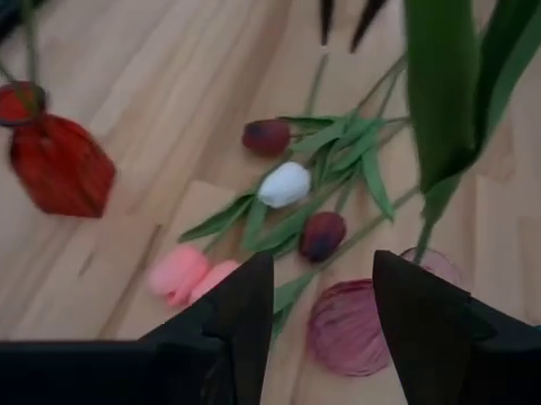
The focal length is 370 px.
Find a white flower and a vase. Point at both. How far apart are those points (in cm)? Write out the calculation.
White flower: at (284, 189), depth ~ 31.3 cm
Vase: at (63, 168), depth ~ 26.2 cm
Difference in the image plane ~ 15.9 cm
Depth difference = 31.3 - 26.2 = 5.1 cm
Total distance = sqrt(difference in the image plane**2 + depth difference**2) = sqrt(15.9**2 + 5.1**2) = 16.7 cm
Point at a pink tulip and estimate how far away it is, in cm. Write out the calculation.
Position in the image: (179, 271)
Edges: (161, 295), (195, 249)
Span in pixels = sqrt((195 - 161)**2 + (295 - 249)**2) = 57 px
True span ~ 4.3 cm
Depth = focal length * true span / span in pixels = 370 * 4.3 / 57 = 27.9 cm
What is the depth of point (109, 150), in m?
0.344
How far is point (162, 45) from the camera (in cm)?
41.8
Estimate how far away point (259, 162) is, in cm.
36.1
